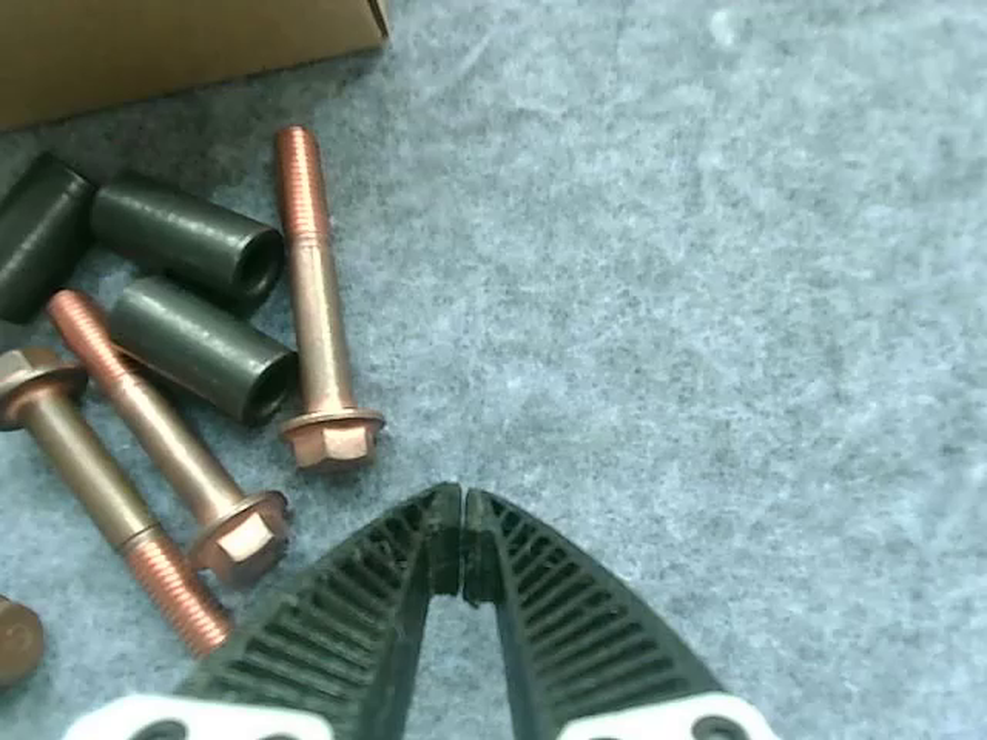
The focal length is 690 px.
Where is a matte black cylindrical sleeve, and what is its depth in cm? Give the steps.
Pixel: (207, 350)
Opposite edges: (119, 299), (285, 397)
Size in pixels = sqrt((285 - 119)^2 + (397 - 299)^2) = 193 px
Real size ≈ 3.6 cm
Distance from the camera = focal length * real size / size in pixels = 690 * 3.6 / 193 = 12.9 cm
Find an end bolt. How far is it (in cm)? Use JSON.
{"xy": [241, 540], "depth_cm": 12.9}
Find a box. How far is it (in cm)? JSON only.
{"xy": [73, 54], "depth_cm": 13.9}
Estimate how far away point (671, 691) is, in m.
0.081
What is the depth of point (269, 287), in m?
0.148
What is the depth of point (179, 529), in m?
0.144
